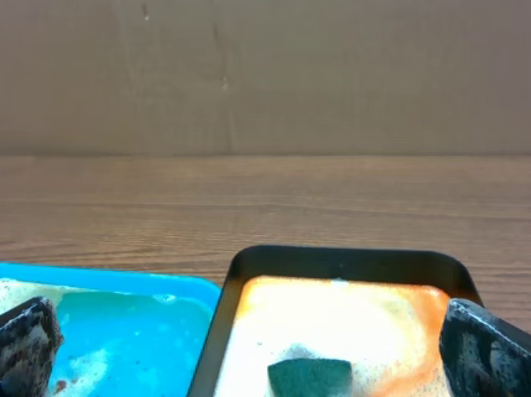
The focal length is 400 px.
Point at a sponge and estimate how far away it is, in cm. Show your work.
Pixel: (308, 376)
Endpoints: (269, 377), (349, 377)
Size in pixels = 349 - 269 = 80 px
True size ~ 4.9 cm
Depth = focal length * true size / size in pixels = 400 * 4.9 / 80 = 24.5 cm
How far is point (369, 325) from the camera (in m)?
0.307
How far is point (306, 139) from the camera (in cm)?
62.1
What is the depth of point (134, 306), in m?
0.356
